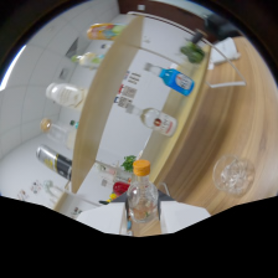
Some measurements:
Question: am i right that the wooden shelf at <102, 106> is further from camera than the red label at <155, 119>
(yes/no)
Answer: yes

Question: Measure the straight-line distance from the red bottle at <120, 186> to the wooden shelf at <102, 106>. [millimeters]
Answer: 195 millimeters

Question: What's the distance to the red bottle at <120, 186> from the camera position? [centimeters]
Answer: 23.9 centimeters

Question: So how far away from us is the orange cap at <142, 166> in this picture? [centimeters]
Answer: 9.0 centimeters

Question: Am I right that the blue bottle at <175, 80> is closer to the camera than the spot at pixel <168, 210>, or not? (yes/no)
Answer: no

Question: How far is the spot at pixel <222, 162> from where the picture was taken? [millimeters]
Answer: 154 millimeters

